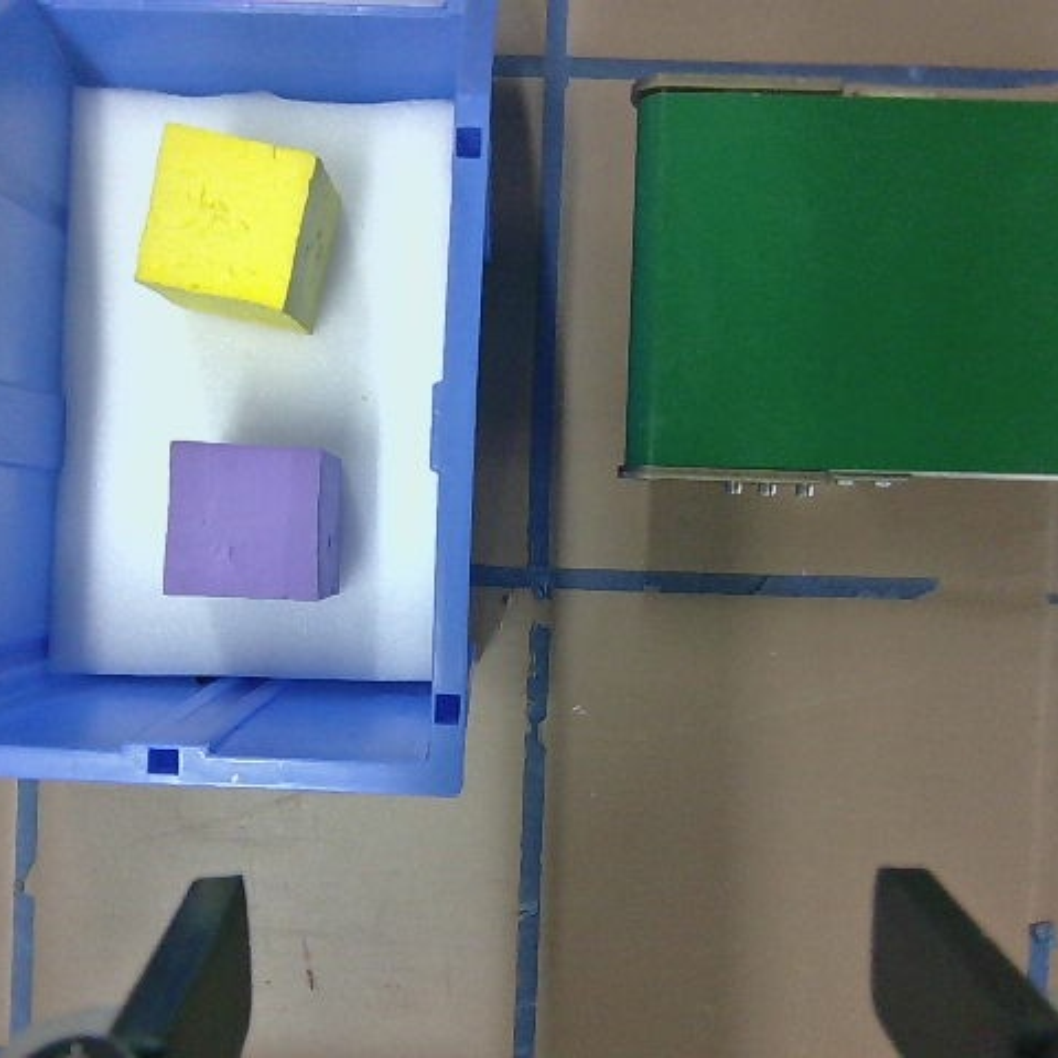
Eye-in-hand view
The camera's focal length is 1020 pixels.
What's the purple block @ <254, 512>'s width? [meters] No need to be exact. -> approximately 0.07 m
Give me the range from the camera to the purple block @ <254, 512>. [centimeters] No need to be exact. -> approximately 39 cm
